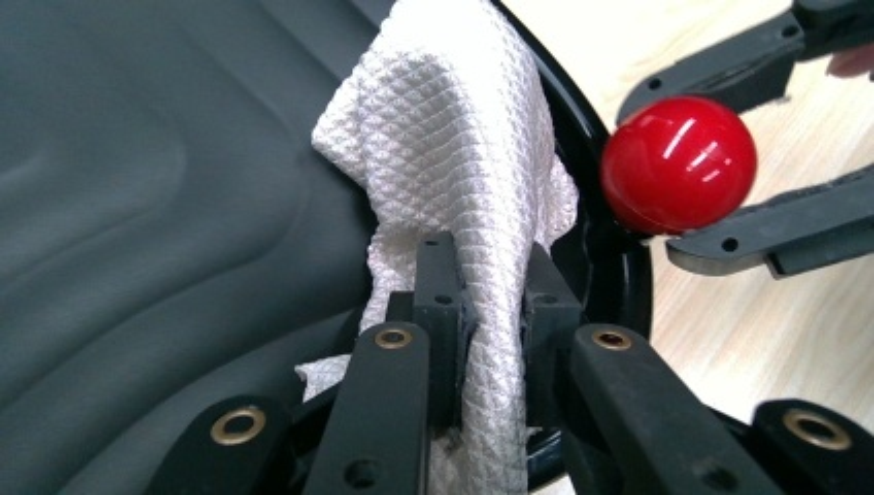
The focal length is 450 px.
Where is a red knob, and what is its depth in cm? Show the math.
Pixel: (679, 159)
Opposite edges: (649, 108), (706, 223)
Apparent size = √((706 - 649)² + (223 - 108)²) = 128 px
Actual size ≈ 2.7 cm
Distance = focal length · actual size / apparent size = 450 · 2.7 / 128 = 9.5 cm
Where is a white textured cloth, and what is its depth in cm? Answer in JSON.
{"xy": [435, 126], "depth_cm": 9.2}
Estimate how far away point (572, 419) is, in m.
0.076
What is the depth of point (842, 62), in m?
0.117
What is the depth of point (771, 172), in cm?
26.9
